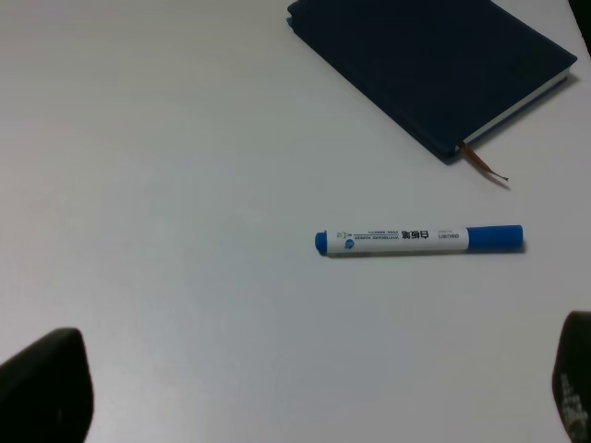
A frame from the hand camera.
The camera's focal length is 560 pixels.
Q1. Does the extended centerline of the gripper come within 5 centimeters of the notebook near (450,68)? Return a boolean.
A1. false

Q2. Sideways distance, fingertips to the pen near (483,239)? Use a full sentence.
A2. The lateral move that lines the hand up with the pen near (483,239) is 12.3 centimeters to the right.

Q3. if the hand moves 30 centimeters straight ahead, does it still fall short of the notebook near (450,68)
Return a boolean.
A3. true

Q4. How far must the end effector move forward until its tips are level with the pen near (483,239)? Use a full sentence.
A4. In the pointing direction, the distance still to close between the jaws and the pen near (483,239) is 24.8 centimeters.

